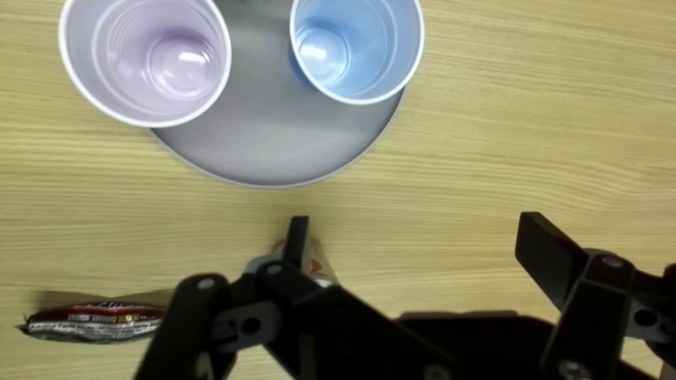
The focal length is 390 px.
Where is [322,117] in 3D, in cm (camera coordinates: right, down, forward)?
(-1.7, -7.1, 37.7)

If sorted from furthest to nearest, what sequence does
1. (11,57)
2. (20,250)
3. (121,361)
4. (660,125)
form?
(660,125) → (121,361) → (20,250) → (11,57)

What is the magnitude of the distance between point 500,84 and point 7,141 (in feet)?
1.531

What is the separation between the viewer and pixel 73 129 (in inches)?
13.02

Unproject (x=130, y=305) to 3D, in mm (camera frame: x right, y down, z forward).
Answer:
(-198, 109, 365)

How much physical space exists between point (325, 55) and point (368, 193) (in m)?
0.146

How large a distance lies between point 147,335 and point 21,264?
12.6 cm

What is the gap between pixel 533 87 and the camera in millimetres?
432

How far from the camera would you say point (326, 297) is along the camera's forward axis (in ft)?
0.311

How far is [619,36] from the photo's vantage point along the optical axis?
446 mm

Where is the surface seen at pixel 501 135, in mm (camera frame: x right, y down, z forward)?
(182, -62, 437)

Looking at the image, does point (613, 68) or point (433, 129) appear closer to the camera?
point (433, 129)

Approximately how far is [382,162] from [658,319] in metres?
0.307

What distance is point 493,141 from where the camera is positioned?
1.431 feet

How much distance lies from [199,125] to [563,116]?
40.1 centimetres

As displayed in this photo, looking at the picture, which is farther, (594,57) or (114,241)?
(594,57)

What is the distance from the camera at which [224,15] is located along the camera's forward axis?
13.31 inches

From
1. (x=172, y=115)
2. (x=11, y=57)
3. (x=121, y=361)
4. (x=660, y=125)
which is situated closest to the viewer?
(x=172, y=115)

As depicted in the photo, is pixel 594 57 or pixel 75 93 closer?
pixel 75 93

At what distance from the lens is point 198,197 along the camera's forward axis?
369 millimetres

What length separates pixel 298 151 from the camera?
14.89 inches

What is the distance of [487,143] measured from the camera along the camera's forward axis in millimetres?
435

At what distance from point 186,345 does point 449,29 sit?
392mm
